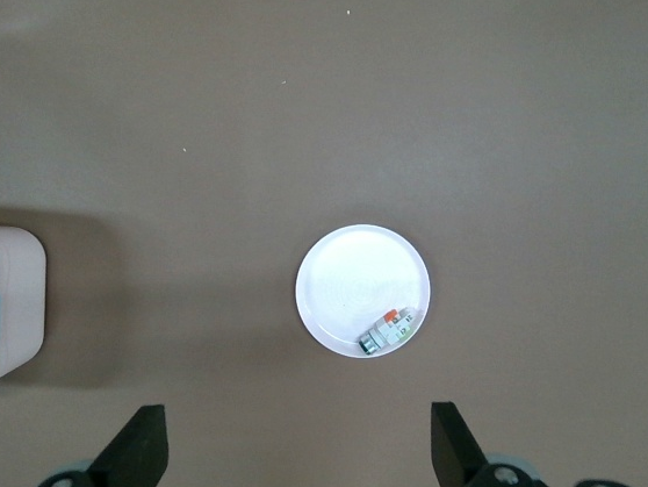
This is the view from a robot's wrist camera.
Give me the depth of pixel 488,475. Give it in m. 0.104 metres.
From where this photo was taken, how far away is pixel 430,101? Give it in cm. Looks like 61.7 centimetres.
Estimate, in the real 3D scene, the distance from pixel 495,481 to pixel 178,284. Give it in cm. It's about 59.7 centimetres.
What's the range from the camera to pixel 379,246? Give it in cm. That's 62.6 centimetres.
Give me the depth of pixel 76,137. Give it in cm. Its depth is about 64.0 centimetres.
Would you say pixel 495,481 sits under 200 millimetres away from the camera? yes
